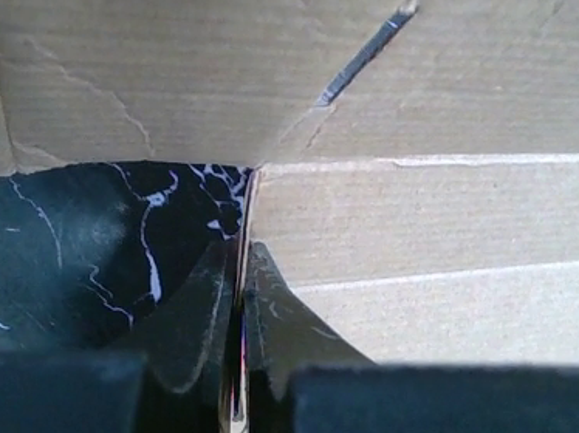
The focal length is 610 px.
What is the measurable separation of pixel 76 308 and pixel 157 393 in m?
0.196

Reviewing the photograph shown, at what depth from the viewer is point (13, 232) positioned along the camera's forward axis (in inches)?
8.49

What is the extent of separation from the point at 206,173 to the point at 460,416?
0.710 feet

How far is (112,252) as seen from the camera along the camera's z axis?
22.9cm

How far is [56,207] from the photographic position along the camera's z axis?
22.2cm

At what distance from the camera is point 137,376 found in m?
0.036

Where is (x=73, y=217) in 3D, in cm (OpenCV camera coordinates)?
(-8.2, 0.0, 22.4)

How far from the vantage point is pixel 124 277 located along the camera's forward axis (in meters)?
0.230

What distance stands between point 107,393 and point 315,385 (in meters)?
0.012

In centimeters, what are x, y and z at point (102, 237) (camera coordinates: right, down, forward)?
(-7.2, 0.8, 22.8)

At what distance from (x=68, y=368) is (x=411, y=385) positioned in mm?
19

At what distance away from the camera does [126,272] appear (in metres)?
0.230

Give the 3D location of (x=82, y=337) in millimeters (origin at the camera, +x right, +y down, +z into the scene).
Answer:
(-77, 45, 223)

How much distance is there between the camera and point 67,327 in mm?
221

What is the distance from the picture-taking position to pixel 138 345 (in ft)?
0.273

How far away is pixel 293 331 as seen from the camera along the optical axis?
91mm
